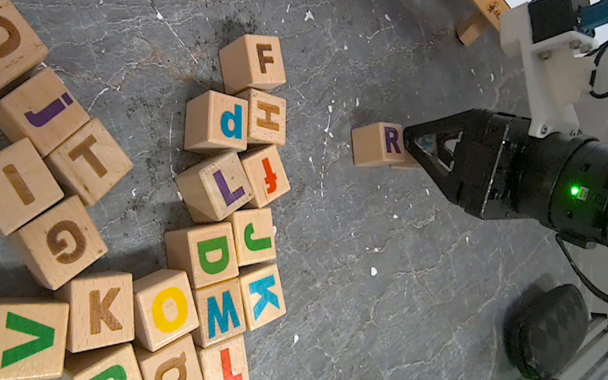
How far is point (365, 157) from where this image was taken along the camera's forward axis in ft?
1.240

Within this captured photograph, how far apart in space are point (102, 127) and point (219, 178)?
7.1 cm

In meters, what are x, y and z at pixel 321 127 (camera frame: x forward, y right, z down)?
(0.362, 0.012, -0.048)

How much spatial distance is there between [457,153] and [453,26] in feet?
0.810

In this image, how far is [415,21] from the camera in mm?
477

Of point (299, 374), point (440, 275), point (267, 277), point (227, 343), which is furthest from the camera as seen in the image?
point (440, 275)

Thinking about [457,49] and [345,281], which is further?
[457,49]

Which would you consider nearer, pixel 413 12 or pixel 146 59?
pixel 146 59

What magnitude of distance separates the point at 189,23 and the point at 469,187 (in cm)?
21.6

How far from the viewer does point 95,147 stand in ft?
0.663

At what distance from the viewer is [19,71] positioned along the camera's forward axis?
0.180m

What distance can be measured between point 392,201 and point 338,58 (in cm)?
12.7

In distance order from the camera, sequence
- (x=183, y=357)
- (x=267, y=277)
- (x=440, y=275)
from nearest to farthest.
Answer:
(x=183, y=357)
(x=267, y=277)
(x=440, y=275)

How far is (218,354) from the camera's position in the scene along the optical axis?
9.46 inches

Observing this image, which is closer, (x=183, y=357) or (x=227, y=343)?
(x=183, y=357)

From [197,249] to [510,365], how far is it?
0.430 metres

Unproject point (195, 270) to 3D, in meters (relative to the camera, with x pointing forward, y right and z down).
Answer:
(0.236, -0.059, 0.040)

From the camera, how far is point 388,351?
39.1cm

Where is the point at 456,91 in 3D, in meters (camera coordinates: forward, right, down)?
(0.518, 0.161, -0.102)

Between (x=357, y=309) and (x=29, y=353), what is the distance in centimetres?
24.9

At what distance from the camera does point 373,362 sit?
376 millimetres

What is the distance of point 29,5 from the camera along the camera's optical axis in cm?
21.1

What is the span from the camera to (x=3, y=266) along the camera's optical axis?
19.3cm
